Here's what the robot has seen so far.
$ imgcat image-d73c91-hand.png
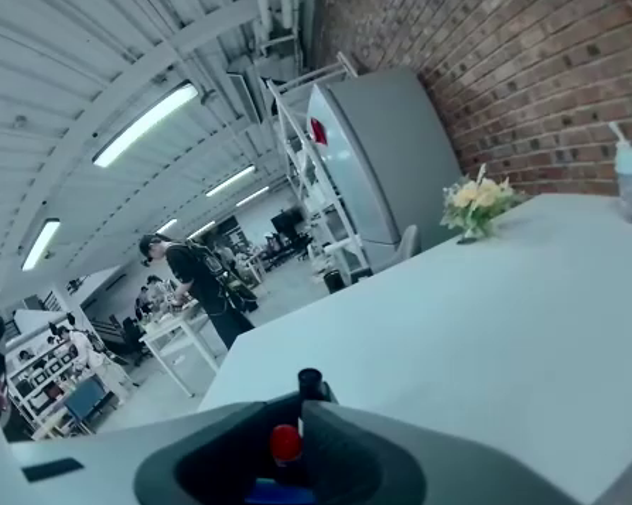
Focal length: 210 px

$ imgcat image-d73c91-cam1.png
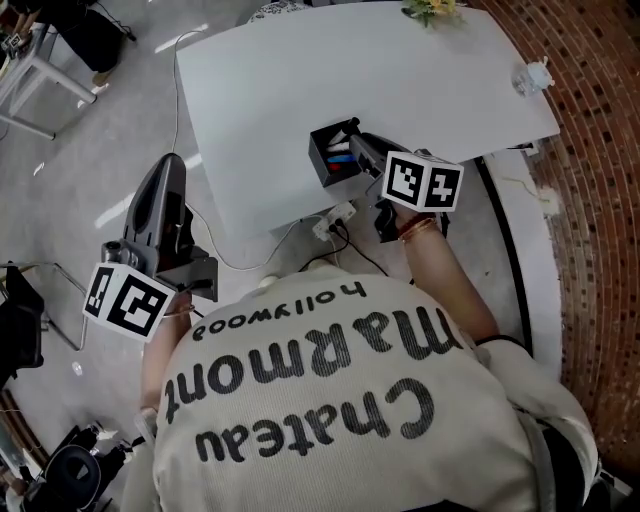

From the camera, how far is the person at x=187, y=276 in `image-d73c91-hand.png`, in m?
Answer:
Roughly 1.53 m.
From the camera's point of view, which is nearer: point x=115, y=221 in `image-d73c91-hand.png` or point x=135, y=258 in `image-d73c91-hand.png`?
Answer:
Point x=115, y=221 in `image-d73c91-hand.png`.
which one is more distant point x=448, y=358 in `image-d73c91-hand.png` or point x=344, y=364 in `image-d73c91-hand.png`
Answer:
Point x=344, y=364 in `image-d73c91-hand.png`.
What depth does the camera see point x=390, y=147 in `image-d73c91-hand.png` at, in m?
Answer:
Roughly 1.01 m.
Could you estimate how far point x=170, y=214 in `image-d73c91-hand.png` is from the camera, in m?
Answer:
Roughly 3.92 m.
